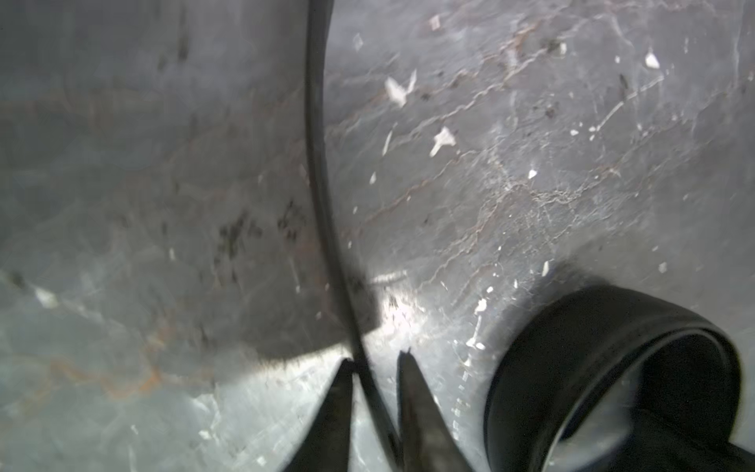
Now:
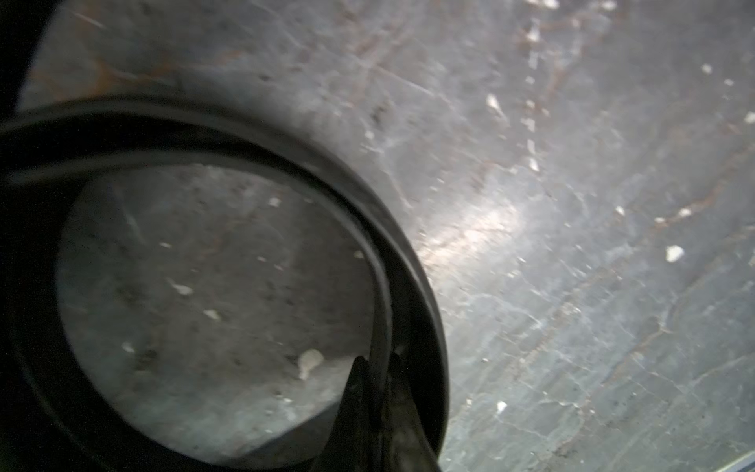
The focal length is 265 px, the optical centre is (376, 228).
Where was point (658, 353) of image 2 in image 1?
out of view
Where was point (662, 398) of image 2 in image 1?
out of view
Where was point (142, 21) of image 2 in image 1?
[194, 354]
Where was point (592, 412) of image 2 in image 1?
out of view
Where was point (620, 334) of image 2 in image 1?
out of view
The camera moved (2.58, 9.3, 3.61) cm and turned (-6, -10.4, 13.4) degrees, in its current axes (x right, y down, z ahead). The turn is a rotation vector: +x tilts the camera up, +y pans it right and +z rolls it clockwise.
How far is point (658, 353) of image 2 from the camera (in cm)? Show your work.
Match in image 1: out of view, so can't triangulate
Estimated depth ≈ 12.5 cm
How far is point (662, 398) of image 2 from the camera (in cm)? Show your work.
Match in image 1: out of view, so can't triangulate
Estimated depth ≈ 13.3 cm
